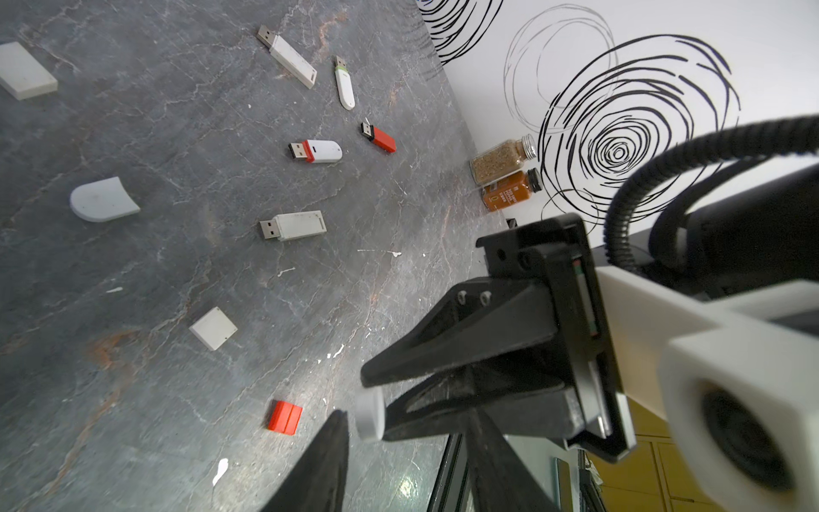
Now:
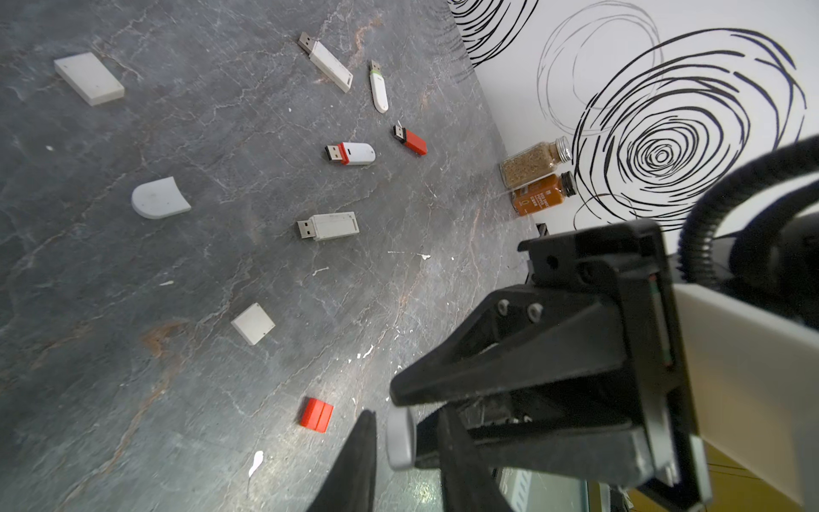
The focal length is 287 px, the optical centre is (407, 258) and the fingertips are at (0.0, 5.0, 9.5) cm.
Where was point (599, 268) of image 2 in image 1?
[533, 256]
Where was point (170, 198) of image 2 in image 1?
[116, 200]
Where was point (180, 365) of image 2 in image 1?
[132, 375]
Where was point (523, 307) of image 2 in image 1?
[477, 296]
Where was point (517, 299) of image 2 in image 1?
[473, 289]
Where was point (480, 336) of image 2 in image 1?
[442, 324]
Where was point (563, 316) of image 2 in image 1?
[505, 299]
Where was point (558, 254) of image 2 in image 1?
[505, 247]
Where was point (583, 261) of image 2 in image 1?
[522, 251]
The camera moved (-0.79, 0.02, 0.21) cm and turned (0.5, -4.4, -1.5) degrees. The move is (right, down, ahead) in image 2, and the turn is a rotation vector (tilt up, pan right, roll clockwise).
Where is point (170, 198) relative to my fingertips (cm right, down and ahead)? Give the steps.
In image 1: (116, 200)
Lens distortion: small
Without the rotation = (116, 200) rotated by (-0.5, 4.4, 1.5) degrees = (159, 200)
Disparity in x = 159 - 170 = -11 px
Pixels from centre = 159 - 407 = -248 px
Depth = (focal length * move right - pixels from centre * move ahead) / disparity = (287 * (-0.79) - (-248) * 0.21) / (-11) = (-226.73 - (-52.08)) / (-11) = -174.65 / (-11) = 15.9 cm
Right of the camera ≈ -13.1 cm
Down from the camera ≈ -3.1 cm
Offset = (right, down, depth) - fingertips = (-13.1, -3.1, 15.9) - (0.0, 5.0, 9.5) = (-13.1, -8.1, 6.4) cm
Would closing now pinch that exact spot? no
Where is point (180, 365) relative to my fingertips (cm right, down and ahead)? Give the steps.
In image 1: (132, 375)
Lens distortion: small
Without the rotation = (132, 375) rotated by (-0.5, 4.4, 1.5) degrees = (168, 364)
Disparity in x = 168 - 180 = -12 px
Pixels from centre = 168 - 407 = -239 px
Depth = (focal length * move right - pixels from centre * move ahead) / disparity = (287 * (-0.79) - (-239) * 0.21) / (-12) = (-226.73 - (-50.19)) / (-12) = -176.54 / (-12) = 14.7 cm
Right of the camera ≈ -11.6 cm
Down from the camera ≈ 5.2 cm
Offset = (right, down, depth) - fingertips = (-11.6, 5.2, 14.7) - (0.0, 5.0, 9.5) = (-11.6, 0.2, 5.2) cm
Would closing now pinch that exact spot? no
